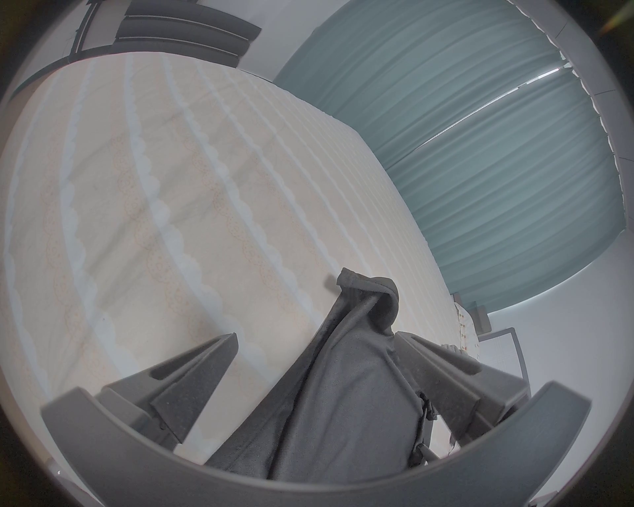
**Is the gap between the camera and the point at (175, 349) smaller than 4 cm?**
Nope

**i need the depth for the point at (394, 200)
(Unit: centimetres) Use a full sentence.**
In this image, the depth of the point at (394, 200) is roughly 75.7 cm.

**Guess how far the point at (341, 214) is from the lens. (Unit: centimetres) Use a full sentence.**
From the lens, the point at (341, 214) is about 30.8 cm away.

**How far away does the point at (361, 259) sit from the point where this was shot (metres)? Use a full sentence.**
The range from the camera to the point at (361, 259) is 0.291 m.

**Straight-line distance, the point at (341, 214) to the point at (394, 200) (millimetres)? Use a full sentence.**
The estimated distance from the point at (394, 200) to the point at (341, 214) is 583 mm.

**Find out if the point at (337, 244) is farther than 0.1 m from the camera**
Yep

